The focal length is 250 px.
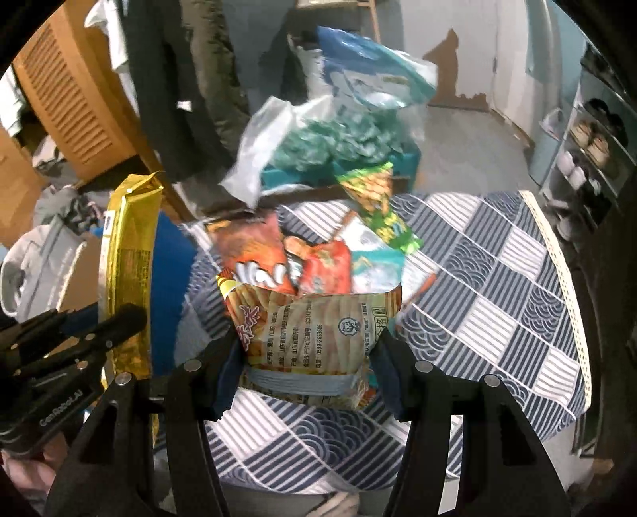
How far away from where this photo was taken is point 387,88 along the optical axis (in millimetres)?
339

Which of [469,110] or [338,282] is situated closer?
[338,282]

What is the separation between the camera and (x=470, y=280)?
0.949 ft

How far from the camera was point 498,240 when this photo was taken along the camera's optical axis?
0.981 ft

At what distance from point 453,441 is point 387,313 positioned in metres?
0.224

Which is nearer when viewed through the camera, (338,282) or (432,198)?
(338,282)

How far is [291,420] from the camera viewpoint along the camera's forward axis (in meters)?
0.235

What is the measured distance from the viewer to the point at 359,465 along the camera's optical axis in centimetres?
18.2

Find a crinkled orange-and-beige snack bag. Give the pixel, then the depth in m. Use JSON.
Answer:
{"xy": [315, 326], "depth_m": 0.097}

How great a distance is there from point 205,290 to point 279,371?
0.277 m

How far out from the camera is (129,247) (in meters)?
0.131

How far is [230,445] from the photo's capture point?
0.708ft

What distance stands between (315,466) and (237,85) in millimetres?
646

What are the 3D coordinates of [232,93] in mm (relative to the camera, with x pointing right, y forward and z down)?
(-158, 413, -343)

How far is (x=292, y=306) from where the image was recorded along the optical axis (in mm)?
105

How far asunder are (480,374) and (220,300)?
356 mm

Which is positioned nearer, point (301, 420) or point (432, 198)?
point (301, 420)

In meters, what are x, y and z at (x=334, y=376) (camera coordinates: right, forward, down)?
(0.011, 0.093, 0.049)
